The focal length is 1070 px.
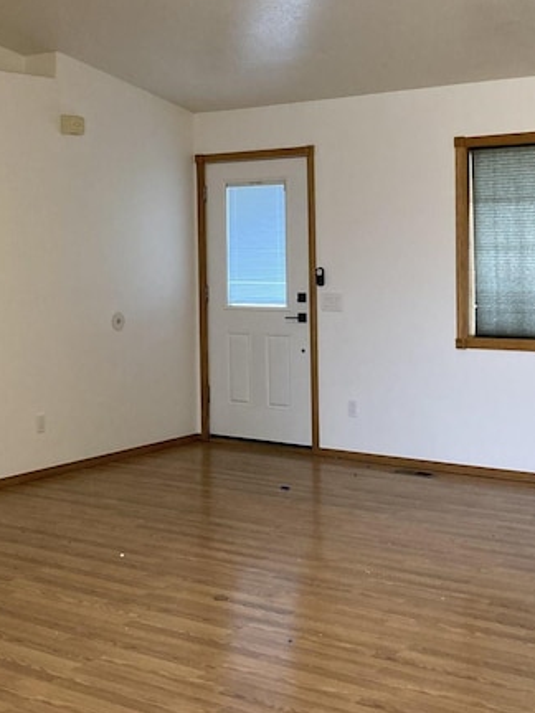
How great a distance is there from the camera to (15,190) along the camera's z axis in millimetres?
6455

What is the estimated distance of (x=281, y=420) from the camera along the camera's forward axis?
768cm

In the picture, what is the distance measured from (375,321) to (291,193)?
1.12 metres

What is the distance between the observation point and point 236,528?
5.64 m

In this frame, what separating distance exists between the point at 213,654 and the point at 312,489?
2630 mm

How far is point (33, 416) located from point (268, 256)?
2072 mm

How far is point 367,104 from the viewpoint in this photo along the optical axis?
697cm

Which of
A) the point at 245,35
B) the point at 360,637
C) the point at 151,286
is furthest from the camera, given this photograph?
the point at 151,286

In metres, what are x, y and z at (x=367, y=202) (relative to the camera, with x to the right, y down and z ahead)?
(0.66, -1.03, 7.04)

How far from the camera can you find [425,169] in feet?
22.2

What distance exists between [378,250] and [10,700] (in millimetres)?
4248

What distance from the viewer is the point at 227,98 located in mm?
7381

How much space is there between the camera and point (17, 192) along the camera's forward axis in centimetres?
647

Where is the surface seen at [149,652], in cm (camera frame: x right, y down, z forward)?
(-43, 107, 394)

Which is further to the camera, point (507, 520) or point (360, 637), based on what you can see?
point (507, 520)

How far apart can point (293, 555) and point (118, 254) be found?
9.47 feet

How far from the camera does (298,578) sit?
4800 mm

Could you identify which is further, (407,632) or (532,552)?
(532,552)

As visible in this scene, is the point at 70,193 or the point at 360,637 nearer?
the point at 360,637

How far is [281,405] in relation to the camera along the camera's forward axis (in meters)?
7.66

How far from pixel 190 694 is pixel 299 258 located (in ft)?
14.1

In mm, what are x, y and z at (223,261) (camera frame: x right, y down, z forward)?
(-328, -711, 7904)

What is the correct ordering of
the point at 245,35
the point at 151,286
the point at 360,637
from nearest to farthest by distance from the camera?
the point at 360,637, the point at 245,35, the point at 151,286
